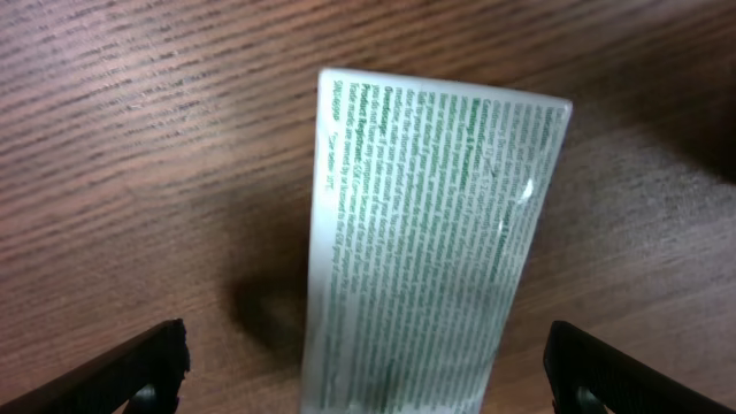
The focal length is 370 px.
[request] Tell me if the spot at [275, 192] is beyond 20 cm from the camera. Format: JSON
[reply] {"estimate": false}
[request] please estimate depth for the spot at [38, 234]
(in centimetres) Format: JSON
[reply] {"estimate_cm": 10.3}
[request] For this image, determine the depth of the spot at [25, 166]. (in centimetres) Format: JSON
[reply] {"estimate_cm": 9.7}
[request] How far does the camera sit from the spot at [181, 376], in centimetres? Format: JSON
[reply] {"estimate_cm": 9.3}
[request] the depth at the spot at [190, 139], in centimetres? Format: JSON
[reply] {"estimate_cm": 9.7}
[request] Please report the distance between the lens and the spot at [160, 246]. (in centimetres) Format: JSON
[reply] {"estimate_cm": 10.7}
